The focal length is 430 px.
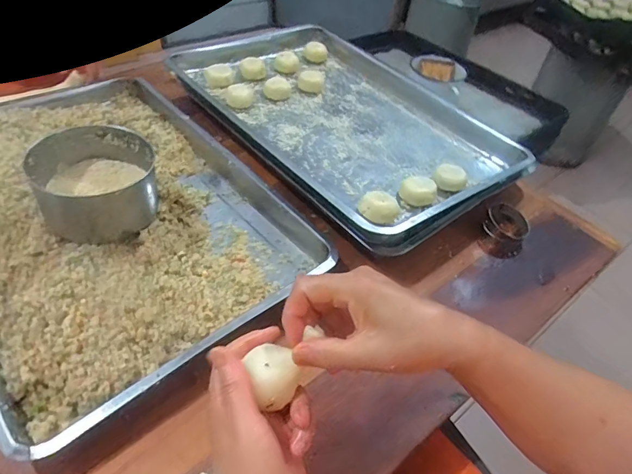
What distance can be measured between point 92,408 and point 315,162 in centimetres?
45.1

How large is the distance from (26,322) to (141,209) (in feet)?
0.58

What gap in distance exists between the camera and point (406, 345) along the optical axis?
29.3 centimetres

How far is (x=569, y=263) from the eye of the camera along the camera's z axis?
63.8 centimetres

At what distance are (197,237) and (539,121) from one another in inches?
40.17

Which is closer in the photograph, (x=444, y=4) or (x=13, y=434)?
(x=13, y=434)

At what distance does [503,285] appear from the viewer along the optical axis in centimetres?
61.2

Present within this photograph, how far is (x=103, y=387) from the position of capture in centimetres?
41.3

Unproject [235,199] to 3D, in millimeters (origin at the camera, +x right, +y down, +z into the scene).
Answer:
(-124, -58, 663)

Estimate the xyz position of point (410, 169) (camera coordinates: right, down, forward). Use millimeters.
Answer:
(157, -112, 715)

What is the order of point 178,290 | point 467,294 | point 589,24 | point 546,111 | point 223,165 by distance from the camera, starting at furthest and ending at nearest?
point 589,24
point 546,111
point 223,165
point 467,294
point 178,290

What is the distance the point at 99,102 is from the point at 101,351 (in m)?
0.54

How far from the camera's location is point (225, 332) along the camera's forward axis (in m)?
0.47

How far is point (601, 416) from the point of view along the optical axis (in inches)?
12.42

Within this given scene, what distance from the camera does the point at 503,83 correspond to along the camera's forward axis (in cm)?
119.9

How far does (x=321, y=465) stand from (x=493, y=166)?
1.872ft

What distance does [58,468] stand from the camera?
392 mm

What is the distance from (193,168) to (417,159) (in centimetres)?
38.1

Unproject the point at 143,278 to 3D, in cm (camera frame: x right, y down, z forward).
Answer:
(-20.7, 4.9, 51.6)

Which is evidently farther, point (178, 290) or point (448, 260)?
point (448, 260)

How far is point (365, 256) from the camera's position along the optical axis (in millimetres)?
609

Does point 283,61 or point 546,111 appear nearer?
point 283,61

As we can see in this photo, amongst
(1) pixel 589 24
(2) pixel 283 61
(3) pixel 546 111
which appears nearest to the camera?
(2) pixel 283 61
